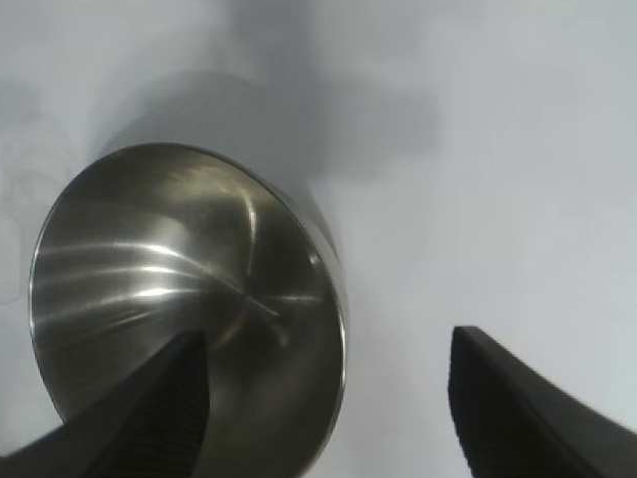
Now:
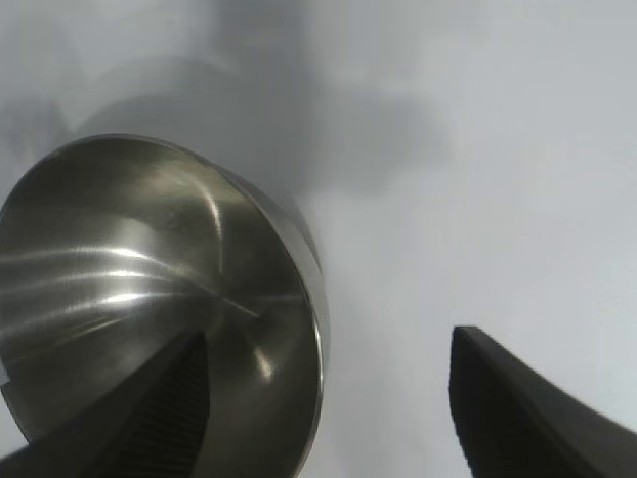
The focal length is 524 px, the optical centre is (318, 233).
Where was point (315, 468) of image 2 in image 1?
[329, 462]
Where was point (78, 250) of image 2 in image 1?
[116, 245]
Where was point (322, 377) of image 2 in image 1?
[344, 374]
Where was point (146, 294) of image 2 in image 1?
[176, 289]
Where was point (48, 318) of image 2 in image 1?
[85, 308]
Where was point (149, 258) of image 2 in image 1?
[180, 255]
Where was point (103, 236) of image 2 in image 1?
[140, 233]
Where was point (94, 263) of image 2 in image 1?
[130, 258]
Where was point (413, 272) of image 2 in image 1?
[430, 280]
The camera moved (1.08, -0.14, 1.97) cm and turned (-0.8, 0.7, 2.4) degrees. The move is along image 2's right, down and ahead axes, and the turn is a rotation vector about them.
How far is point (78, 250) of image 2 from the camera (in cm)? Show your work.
Match in image 1: (116, 245)
Lens distortion: small
Without the rotation = (116, 245) rotated by (0.8, -0.7, -2.4) degrees = (109, 246)
Disparity in x = 109 − 78 = 31 px
Pixels from centre = 109 − 318 = -209 px
Depth = (focal length × move right − pixels from centre × move ahead) ÷ disparity = (524 × 1.08 − (-209) × 1.97) ÷ 31 = (565.92 − (-411.73)) ÷ 31 = 977.65 ÷ 31 = 31.5 cm
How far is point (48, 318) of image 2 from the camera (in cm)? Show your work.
Match in image 1: (85, 308)
Lens distortion: small
Without the rotation = (85, 308) rotated by (0.8, -0.7, -2.4) degrees = (81, 311)
Disparity in x = 81 − 48 = 33 px
Pixels from centre = 81 − 318 = -237 px
Depth = (focal length × move right − pixels from centre × move ahead) ÷ disparity = (524 × 1.08 − (-237) × 1.97) ÷ 33 = (565.92 − (-466.89)) ÷ 33 = 1032.81 ÷ 33 = 31.3 cm
